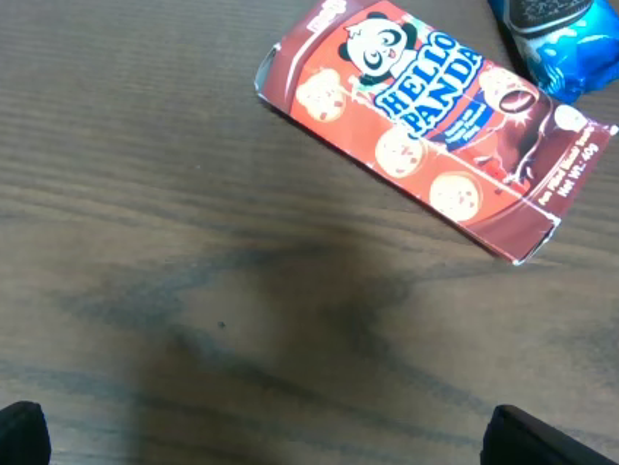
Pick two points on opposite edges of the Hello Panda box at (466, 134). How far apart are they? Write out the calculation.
Real span ≈ 13.7 cm
Endpoints: (294, 28), (571, 199)
Span in the image = √((571 - 294)² + (199 - 28)²) = 326 px
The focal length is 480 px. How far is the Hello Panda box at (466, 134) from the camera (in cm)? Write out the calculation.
Depth = focal length × real span / span in the image = 480 × 13.7 / 326 = 20.2 cm
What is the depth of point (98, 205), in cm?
22.0
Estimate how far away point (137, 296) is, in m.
0.21
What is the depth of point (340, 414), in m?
0.19
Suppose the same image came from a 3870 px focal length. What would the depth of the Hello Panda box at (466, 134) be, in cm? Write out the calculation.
Depth = focal length × real span / span in the image = 3870 × 13.7 / 326 = 162.6 cm
